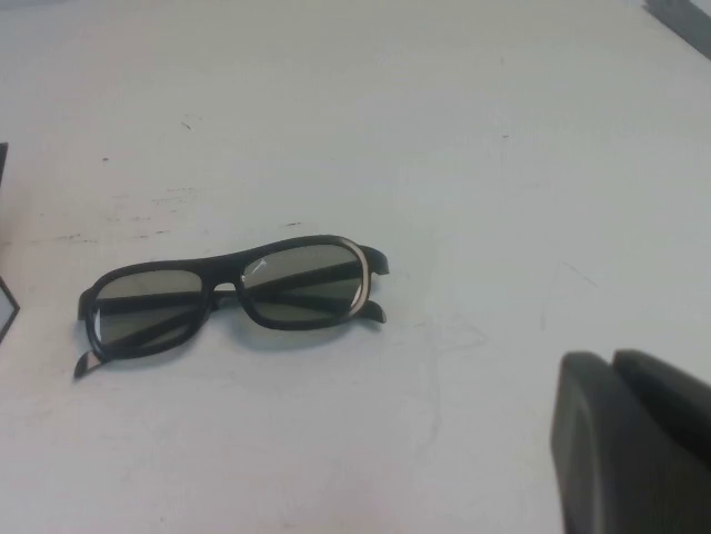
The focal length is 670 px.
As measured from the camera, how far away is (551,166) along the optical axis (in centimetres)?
41.7

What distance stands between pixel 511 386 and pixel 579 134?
0.696 ft

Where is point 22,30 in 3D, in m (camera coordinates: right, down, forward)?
(-0.339, -0.257, 0.695)

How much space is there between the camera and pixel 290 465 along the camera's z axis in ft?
0.936

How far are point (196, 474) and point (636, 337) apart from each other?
206 millimetres

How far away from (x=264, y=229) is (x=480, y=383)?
6.64 inches

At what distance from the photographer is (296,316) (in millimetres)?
336

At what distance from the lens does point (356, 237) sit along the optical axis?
39.0 centimetres

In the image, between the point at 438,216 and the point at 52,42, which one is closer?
the point at 438,216

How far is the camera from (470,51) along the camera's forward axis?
54.4 cm

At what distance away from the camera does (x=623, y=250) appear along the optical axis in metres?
0.355

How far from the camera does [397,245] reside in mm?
380

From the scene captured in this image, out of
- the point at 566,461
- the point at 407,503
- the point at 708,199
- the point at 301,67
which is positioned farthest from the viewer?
the point at 301,67

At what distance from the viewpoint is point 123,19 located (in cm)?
68.3

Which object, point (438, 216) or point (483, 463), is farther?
point (438, 216)

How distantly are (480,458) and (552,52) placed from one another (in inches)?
14.43

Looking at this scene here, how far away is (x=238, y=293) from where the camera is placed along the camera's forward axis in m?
0.346

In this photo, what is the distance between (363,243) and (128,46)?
1.257ft

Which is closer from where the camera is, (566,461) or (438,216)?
(566,461)

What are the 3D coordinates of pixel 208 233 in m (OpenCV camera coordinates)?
(-0.088, -0.029, 0.409)

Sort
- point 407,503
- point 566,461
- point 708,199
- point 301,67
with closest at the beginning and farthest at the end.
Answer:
point 566,461 → point 407,503 → point 708,199 → point 301,67

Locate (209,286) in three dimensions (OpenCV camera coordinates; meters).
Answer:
(-0.075, 0.003, 0.350)

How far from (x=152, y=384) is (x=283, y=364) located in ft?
0.209
